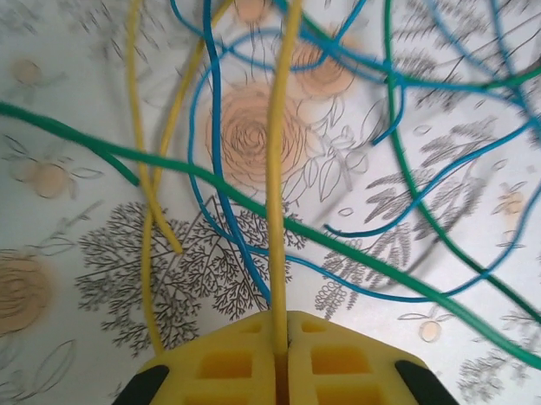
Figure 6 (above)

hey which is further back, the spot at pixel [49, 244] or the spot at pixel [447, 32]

The spot at pixel [447, 32].

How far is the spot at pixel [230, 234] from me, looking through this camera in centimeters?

That's 12.9 centimeters.

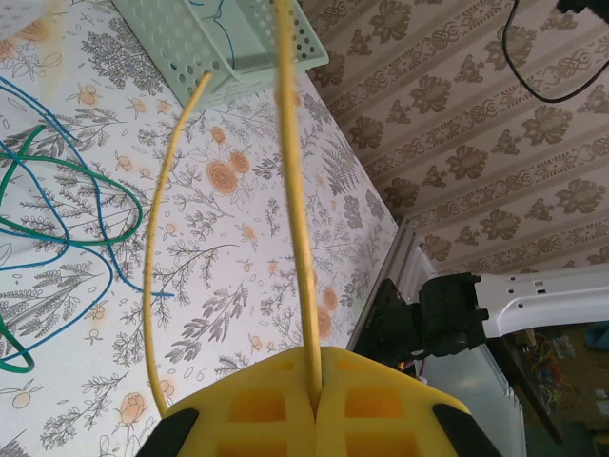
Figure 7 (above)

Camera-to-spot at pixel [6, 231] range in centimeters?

Looks like 23.1 centimeters.

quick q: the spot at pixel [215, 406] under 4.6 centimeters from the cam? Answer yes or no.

No.

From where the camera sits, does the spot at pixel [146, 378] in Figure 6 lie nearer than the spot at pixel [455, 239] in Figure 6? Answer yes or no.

Yes.

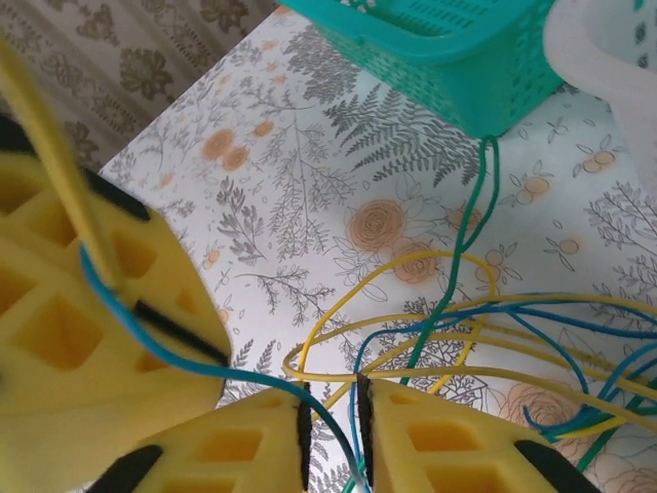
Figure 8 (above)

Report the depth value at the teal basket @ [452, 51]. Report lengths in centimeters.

16.1 centimeters from the camera.

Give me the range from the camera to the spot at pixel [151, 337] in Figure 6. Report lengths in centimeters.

Depth: 12.3 centimeters.

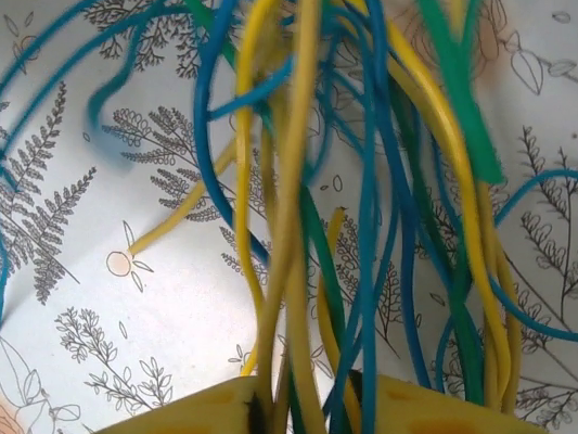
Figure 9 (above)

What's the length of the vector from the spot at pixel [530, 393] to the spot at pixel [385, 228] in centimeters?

approx 6.0 centimeters

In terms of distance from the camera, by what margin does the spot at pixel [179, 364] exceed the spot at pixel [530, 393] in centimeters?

Roughly 2.3 centimeters.

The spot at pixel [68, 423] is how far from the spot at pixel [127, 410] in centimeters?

Looks like 2.4 centimeters.

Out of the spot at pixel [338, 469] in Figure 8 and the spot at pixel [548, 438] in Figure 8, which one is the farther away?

Probably the spot at pixel [338, 469] in Figure 8.

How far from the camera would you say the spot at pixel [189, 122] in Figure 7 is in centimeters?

Approximately 39.5 centimeters.

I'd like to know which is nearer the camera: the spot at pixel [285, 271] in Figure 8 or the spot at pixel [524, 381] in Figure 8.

The nearer one is the spot at pixel [524, 381] in Figure 8.

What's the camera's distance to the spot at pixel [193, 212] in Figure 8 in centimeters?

It's 36.6 centimeters away.

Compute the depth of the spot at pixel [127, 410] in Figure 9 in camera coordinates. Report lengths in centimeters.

About 13.8 centimeters from the camera.

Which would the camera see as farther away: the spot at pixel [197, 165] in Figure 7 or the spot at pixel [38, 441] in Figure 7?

The farther one is the spot at pixel [197, 165] in Figure 7.

